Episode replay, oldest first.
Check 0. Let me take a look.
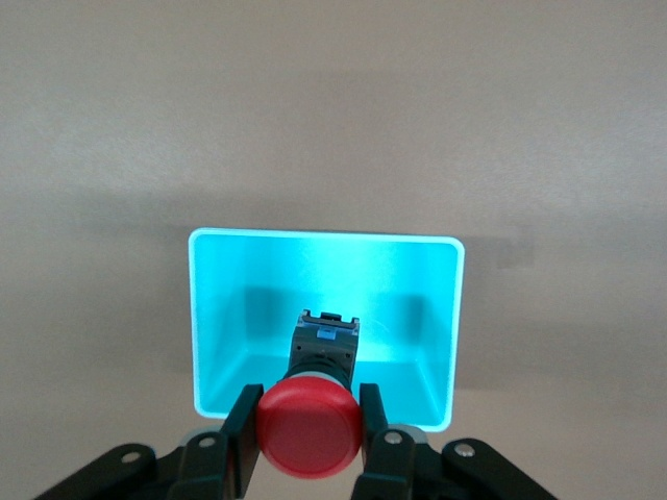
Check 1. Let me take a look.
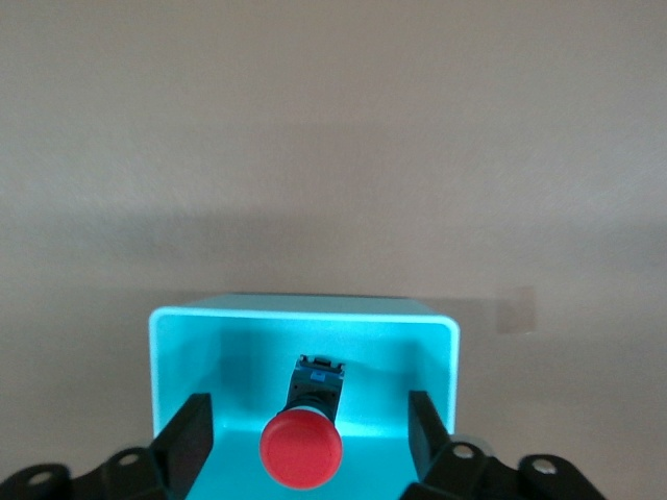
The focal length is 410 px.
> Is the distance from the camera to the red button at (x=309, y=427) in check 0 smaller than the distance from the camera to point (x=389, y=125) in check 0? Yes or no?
Yes
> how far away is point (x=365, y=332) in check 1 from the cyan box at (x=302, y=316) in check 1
2.7 inches
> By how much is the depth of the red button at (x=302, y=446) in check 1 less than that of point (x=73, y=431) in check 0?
5.5 inches
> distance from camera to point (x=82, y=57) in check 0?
10.7 inches
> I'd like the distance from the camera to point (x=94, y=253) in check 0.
11.7 inches
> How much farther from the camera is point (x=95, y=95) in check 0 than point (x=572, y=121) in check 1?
1.8 inches
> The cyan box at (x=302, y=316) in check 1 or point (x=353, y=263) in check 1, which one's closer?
The cyan box at (x=302, y=316) in check 1
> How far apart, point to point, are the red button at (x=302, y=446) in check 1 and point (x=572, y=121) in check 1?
9.0 inches
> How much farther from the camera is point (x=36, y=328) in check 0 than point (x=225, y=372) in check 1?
1.7 inches
